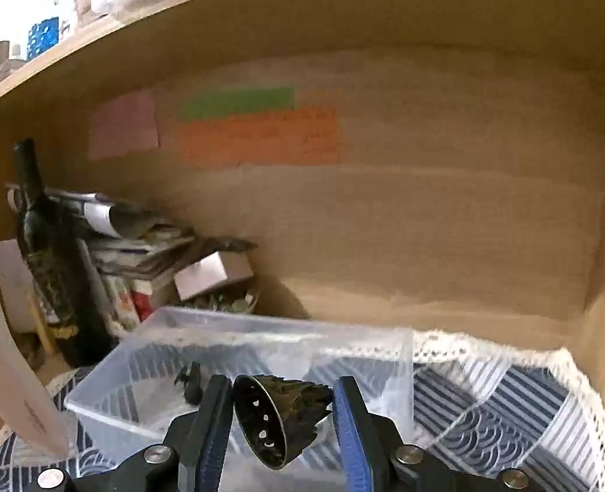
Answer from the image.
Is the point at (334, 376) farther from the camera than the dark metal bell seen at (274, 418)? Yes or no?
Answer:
Yes
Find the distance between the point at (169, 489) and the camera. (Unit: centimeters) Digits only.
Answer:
6.1
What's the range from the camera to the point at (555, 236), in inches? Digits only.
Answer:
12.9
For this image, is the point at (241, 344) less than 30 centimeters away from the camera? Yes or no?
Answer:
No
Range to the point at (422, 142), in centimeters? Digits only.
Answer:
35.0
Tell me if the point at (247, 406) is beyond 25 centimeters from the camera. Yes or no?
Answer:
No
